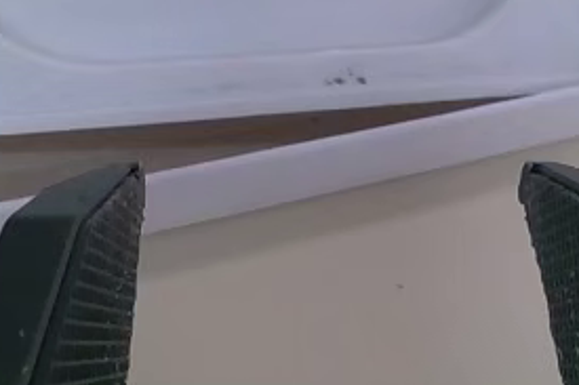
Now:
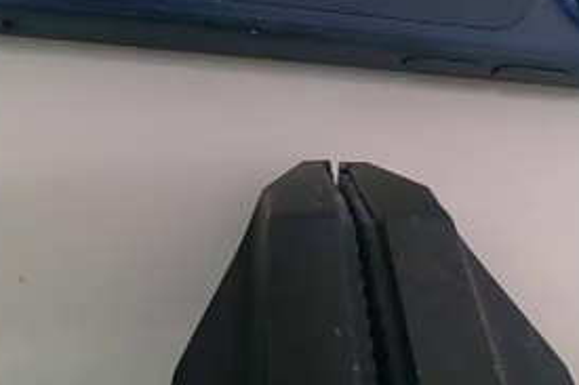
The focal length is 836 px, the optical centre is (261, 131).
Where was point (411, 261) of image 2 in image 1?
on the gripper
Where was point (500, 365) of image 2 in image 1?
on the gripper
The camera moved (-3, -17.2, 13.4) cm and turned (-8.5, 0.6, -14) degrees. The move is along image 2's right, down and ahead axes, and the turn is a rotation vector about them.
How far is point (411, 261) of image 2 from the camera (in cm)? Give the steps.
In image 1: it moves with the camera, so can't triangulate
Estimated depth ≈ 7.0 cm
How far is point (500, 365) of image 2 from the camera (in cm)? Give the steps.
In image 1: it moves with the camera, so can't triangulate
Estimated depth ≈ 6.3 cm
